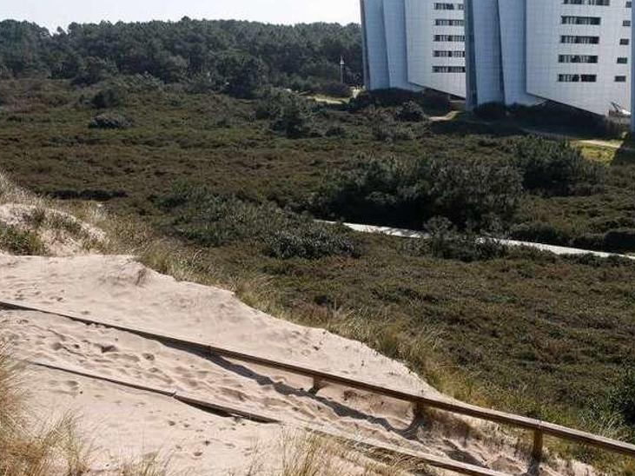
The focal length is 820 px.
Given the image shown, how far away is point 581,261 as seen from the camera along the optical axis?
966 inches

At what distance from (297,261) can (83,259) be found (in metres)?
8.38

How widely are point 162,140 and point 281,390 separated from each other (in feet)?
134

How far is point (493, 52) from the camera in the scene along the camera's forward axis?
228 ft

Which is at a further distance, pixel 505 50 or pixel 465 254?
pixel 505 50

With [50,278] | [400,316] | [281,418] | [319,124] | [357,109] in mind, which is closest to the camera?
[281,418]

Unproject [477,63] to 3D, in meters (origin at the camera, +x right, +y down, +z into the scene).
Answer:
(13.75, -15.00, 69.88)

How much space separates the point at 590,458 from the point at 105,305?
269 inches

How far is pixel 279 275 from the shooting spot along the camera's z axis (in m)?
19.8

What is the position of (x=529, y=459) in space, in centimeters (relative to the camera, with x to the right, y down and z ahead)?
(226, 237, 863)

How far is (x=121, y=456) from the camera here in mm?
6497

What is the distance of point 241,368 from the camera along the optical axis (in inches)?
387

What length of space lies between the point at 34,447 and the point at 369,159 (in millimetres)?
30589

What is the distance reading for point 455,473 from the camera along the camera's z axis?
770 cm

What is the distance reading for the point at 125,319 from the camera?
1135 cm

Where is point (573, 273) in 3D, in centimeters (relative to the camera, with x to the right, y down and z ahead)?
(722, 99, 2265)

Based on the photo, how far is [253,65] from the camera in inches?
3173

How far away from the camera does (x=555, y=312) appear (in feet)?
58.4

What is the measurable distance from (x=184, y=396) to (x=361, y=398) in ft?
7.28

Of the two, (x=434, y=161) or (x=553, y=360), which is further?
(x=434, y=161)

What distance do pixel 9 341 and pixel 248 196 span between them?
24231 millimetres

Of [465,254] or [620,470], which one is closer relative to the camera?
[620,470]

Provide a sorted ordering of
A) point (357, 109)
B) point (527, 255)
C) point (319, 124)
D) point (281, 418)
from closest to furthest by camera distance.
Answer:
point (281, 418) → point (527, 255) → point (319, 124) → point (357, 109)
